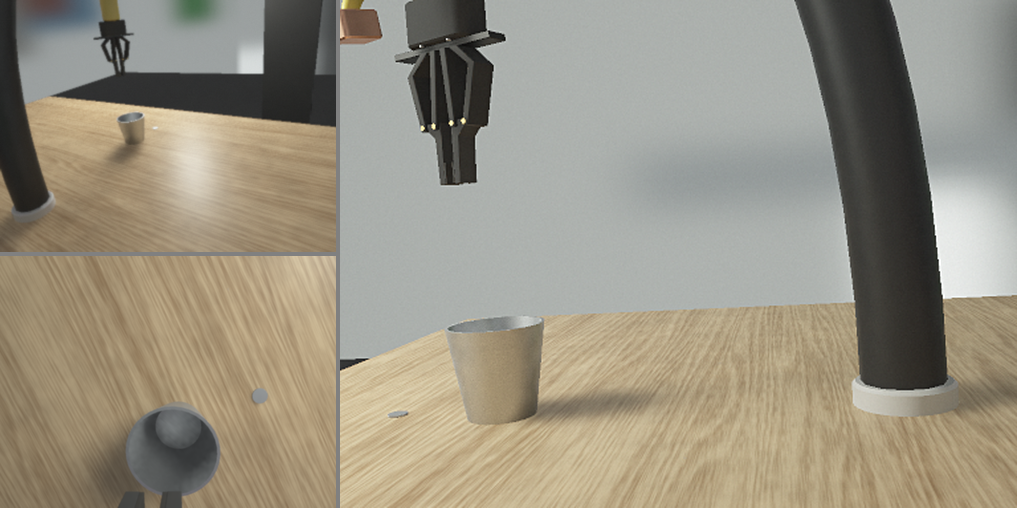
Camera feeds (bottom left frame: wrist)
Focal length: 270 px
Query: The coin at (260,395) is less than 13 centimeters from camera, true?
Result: No.
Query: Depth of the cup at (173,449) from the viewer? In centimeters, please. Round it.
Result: Looks like 34 centimeters.
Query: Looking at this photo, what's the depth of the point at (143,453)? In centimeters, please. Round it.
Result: 29 centimeters, roughly.
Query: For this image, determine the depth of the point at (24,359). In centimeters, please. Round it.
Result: The camera is 35 centimeters from the point at (24,359).
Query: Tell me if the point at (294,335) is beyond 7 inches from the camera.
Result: Yes.
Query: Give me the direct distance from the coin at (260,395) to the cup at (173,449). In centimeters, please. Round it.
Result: It comes to 13 centimeters.
